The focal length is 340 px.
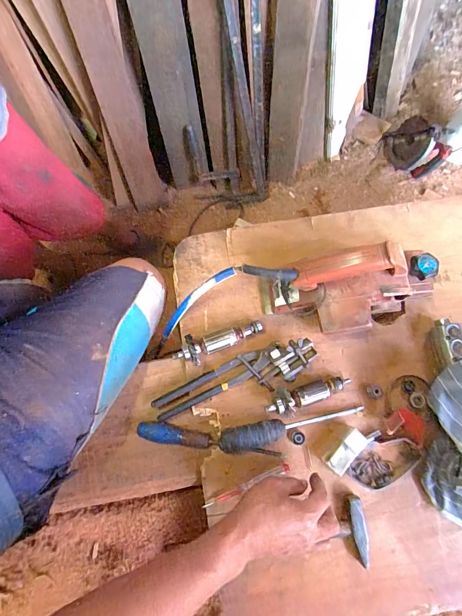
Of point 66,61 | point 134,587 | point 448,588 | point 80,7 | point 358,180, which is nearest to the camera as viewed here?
point 134,587

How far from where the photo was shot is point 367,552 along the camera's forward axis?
48.7 centimetres

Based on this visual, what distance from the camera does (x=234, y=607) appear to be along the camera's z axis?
491mm

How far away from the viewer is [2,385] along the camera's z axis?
415 millimetres

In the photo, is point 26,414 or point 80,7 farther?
point 80,7

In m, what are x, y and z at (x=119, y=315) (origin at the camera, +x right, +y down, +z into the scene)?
(-0.162, 0.011, 0.494)

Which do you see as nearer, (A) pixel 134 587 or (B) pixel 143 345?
(A) pixel 134 587

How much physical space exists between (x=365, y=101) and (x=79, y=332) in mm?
1588

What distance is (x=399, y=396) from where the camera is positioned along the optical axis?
553 mm

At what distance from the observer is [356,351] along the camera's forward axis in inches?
22.36

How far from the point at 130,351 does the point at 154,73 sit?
1.131 meters

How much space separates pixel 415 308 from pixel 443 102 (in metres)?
1.518

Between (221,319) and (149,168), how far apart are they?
42.65 inches

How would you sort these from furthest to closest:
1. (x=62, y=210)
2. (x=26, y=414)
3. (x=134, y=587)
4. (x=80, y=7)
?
(x=80, y=7) > (x=62, y=210) > (x=26, y=414) > (x=134, y=587)

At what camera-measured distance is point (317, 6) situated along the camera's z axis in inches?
40.02

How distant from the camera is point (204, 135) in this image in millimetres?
1329

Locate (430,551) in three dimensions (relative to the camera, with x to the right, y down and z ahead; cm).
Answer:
(30.3, 36.9, 51.7)

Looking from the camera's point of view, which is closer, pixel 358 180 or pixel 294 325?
pixel 294 325

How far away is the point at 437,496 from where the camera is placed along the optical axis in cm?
51.1

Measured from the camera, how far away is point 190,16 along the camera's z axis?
107.0cm

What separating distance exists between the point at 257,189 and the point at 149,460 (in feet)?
3.928

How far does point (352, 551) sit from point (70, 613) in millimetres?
387

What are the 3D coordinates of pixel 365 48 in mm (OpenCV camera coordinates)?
(453, -873, 1147)
